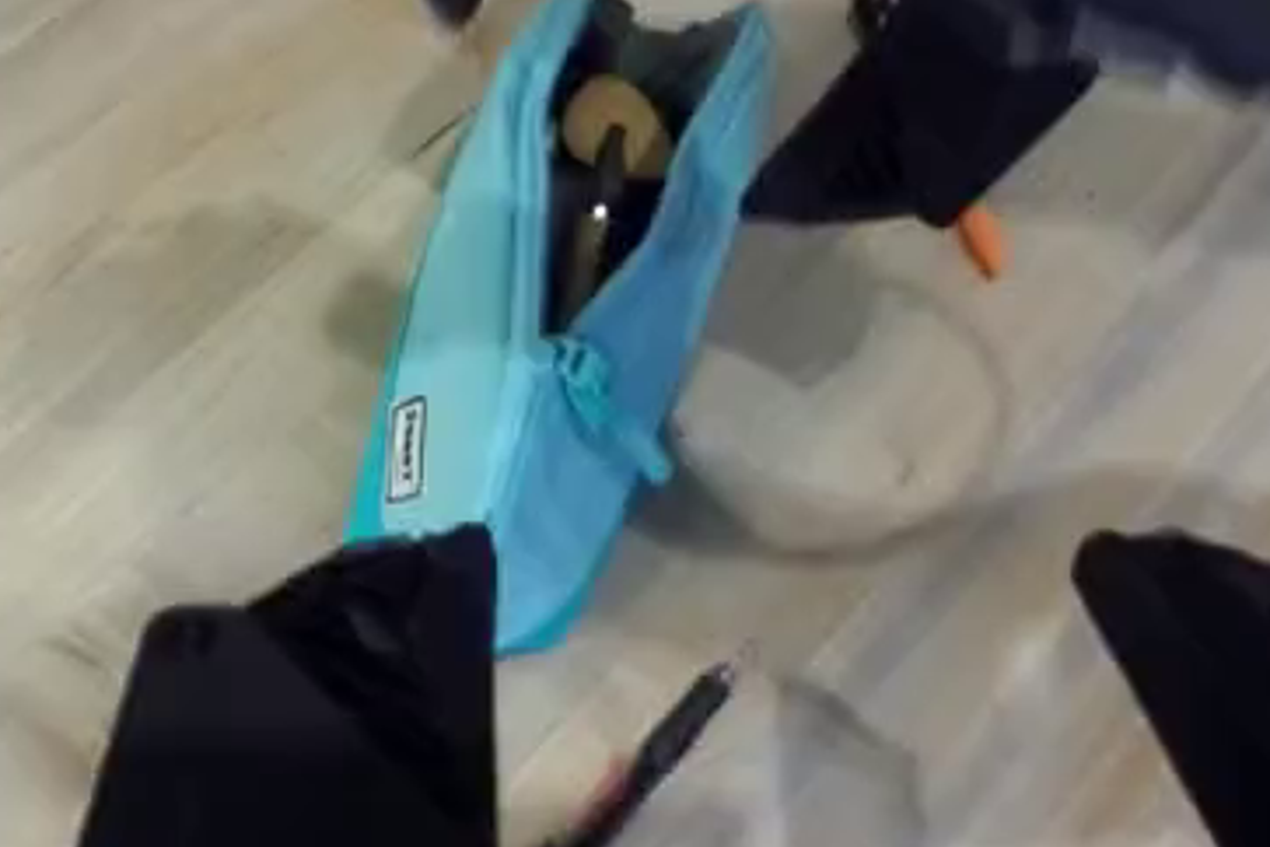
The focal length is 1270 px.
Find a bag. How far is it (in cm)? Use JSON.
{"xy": [537, 369], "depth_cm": 34.2}
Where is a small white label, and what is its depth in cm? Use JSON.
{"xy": [407, 421], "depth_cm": 39.1}
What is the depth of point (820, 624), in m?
0.43
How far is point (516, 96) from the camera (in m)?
0.38
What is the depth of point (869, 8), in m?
0.50
